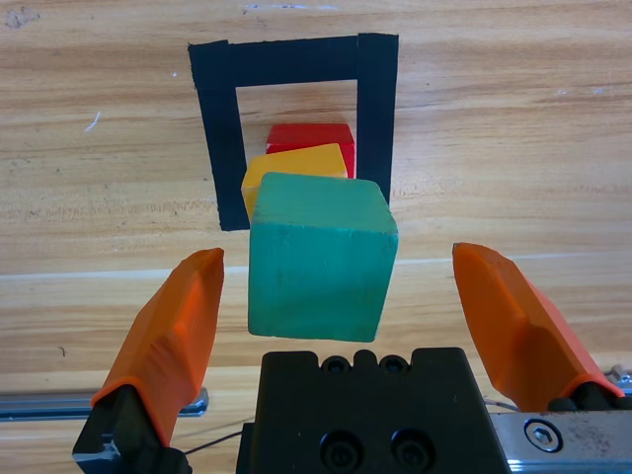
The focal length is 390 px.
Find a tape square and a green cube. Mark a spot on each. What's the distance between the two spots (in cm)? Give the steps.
Tape square: pixel (218, 138), depth: about 21.1 cm
Green cube: pixel (319, 257), depth: about 10.0 cm
Difference in the image plane: about 8.0 cm
Depth difference = 21.1 - 10.0 = 11.1 cm
Total distance = sqrt(difference in the image plane^2 + depth difference^2) = sqrt(8.0^2 + 11.1^2) = 13.7 cm
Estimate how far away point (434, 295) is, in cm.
26.4
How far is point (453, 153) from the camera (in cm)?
21.6
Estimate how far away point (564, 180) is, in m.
0.22
